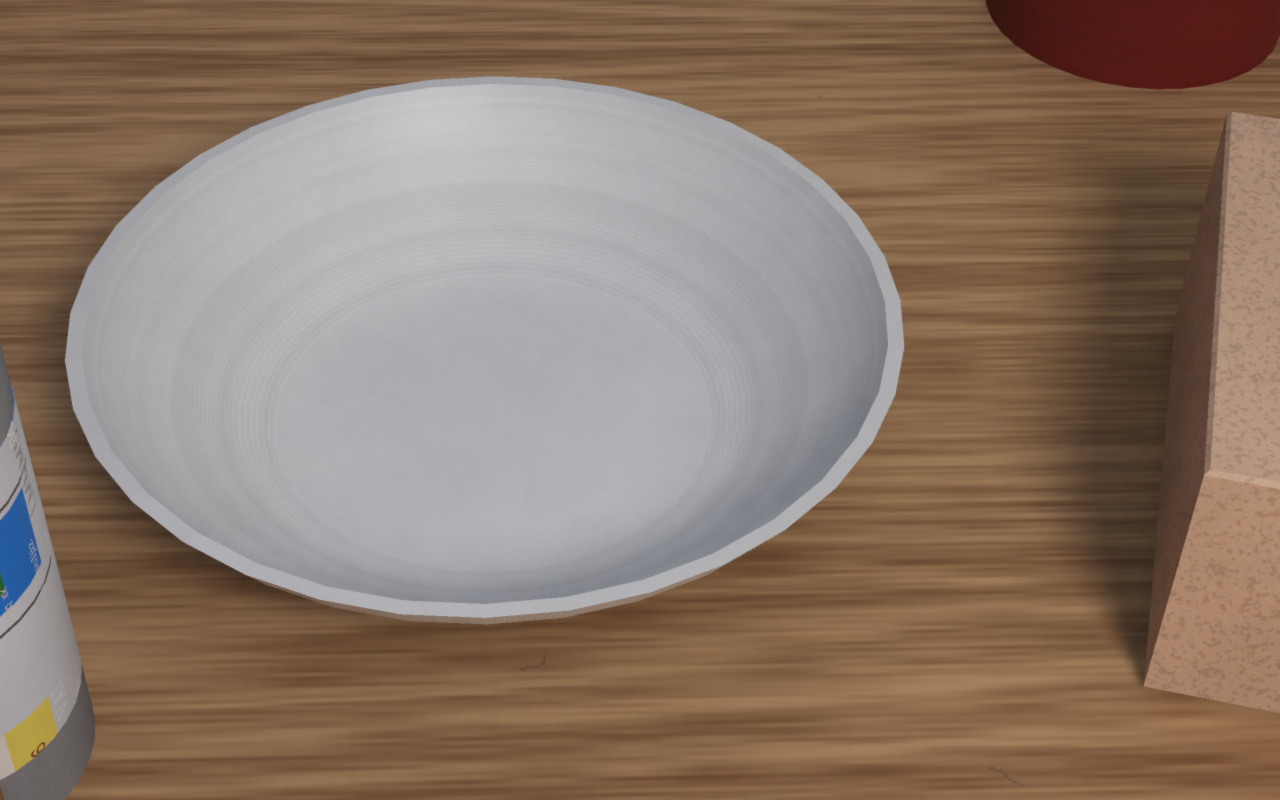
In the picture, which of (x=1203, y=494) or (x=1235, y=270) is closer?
(x=1203, y=494)

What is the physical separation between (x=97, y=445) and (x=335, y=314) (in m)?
0.080

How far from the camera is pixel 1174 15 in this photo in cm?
49.0

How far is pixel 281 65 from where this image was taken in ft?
1.656

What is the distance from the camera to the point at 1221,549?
1.102 feet

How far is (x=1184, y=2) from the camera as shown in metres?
0.488

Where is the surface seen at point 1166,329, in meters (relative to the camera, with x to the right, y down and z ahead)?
(0.112, -0.015, 0.436)

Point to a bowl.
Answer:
(484, 348)

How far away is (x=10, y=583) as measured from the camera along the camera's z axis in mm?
306

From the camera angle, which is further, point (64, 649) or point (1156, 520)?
point (1156, 520)

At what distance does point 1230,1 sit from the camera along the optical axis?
49.0 centimetres

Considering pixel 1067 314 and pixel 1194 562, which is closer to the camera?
pixel 1194 562

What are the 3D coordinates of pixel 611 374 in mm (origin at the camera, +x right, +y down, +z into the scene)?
(-6, -5, 416)

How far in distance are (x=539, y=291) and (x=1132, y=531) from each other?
0.436ft

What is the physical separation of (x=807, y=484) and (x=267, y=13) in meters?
0.232

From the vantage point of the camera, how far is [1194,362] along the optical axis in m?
0.376

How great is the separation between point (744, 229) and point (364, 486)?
99mm

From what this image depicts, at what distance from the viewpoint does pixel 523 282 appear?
437mm
